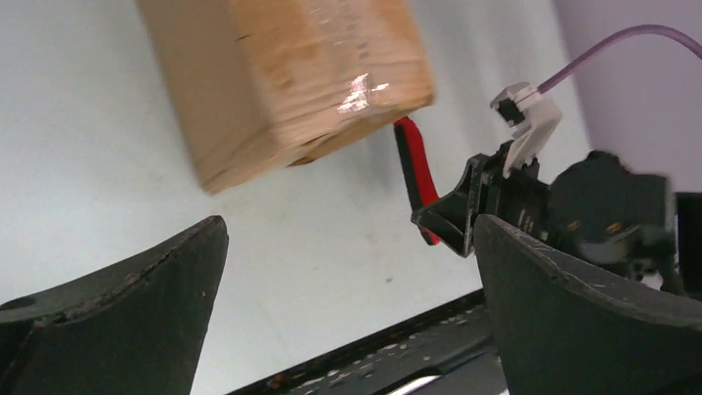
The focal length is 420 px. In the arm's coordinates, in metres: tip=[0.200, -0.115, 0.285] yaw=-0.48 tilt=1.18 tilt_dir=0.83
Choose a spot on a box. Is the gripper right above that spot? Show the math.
Box: pixel (276, 14)
Where the gripper would land: (190, 249)
Gap right in the image ≈ -0.003 m
Gap up in the image ≈ 0.123 m
Image right, in the arm's axes = (cos(yaw), sin(yaw)) = (cos(-0.48), sin(-0.48)) = (0.887, -0.462)
Image up, in the arm's axes = (-sin(yaw), cos(yaw)) = (0.462, 0.887)
Move = gap right · image right + gap up · image up = -0.003 · (0.887, -0.462) + 0.123 · (0.462, 0.887) = (0.054, 0.110) m
Goal = tip + move = (0.200, -0.115) + (0.054, 0.110) = (0.254, -0.005) m
Length of the move = √(0.054² + 0.110²) = 0.123 m
Lined up (within 0.02 m)? 0.123 ≥ 0.02, so no
